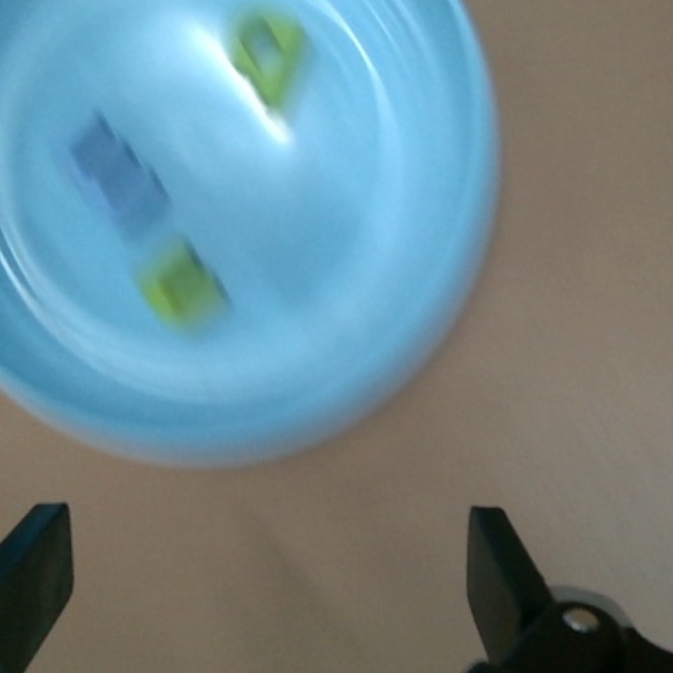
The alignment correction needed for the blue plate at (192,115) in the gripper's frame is 1 in left and 5 in up.
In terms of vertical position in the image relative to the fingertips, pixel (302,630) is further down.
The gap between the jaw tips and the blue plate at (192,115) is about 6 in.
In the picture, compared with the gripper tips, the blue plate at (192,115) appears higher.
